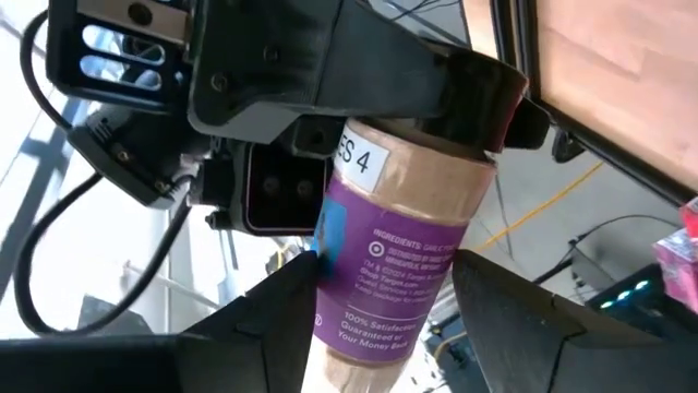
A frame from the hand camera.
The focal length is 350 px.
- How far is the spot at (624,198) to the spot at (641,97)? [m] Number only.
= 1.87
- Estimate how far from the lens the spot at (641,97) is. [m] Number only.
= 0.39
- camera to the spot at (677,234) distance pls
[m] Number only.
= 0.31
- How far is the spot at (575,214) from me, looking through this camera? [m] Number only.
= 2.49
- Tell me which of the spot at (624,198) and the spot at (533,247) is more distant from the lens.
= spot at (533,247)
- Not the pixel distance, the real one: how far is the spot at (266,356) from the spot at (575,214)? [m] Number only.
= 2.91
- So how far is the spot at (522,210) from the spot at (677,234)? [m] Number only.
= 3.34
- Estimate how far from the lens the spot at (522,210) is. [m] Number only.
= 3.37
